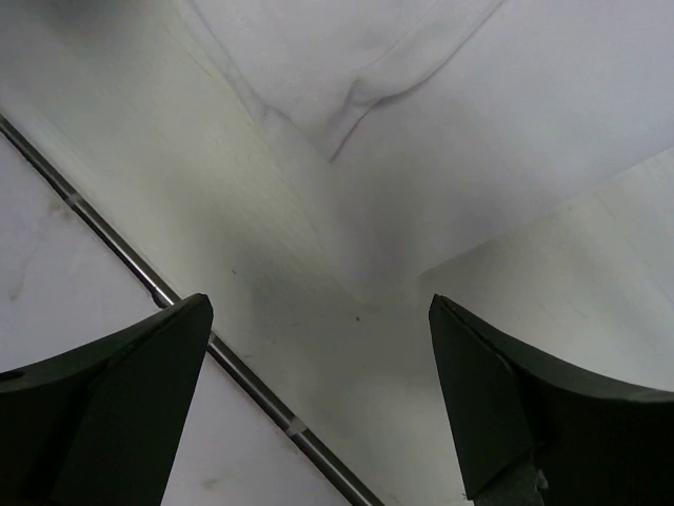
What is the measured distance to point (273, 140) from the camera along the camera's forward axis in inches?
6.26

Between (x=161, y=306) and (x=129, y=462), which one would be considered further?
(x=161, y=306)

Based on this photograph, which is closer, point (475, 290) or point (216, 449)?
point (475, 290)

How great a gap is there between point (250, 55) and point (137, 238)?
4.03 inches

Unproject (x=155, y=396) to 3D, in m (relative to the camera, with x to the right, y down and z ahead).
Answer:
(-0.047, 0.035, 0.105)

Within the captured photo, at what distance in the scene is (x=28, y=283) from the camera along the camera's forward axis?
0.739ft

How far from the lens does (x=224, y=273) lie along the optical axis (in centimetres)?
18.9

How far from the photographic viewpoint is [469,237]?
0.499 ft

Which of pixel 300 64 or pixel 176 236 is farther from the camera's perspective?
pixel 176 236

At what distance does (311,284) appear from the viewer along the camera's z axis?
0.586 ft

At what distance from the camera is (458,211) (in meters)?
0.15

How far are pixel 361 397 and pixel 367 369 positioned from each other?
0.02 metres

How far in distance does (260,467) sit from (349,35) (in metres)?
0.22

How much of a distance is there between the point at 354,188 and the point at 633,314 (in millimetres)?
110

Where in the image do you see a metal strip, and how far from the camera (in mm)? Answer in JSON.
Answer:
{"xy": [115, 242], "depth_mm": 200}

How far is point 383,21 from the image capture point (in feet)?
0.44

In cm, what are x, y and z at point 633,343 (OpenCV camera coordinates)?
(10.9, 3.1, 15.0)

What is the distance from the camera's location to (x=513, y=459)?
8.2cm
